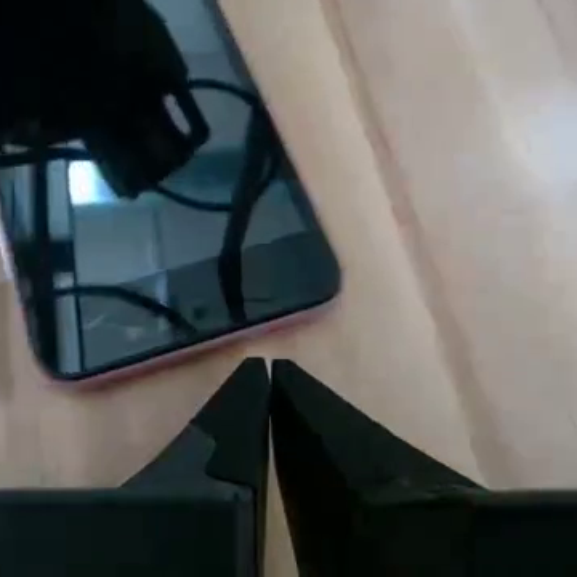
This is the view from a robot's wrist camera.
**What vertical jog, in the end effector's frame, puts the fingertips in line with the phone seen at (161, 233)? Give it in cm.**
up 3

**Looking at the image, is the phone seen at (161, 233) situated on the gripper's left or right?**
left

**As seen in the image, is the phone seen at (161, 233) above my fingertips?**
yes

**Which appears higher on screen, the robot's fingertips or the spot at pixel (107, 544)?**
the robot's fingertips

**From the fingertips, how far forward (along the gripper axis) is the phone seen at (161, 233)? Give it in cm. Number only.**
2

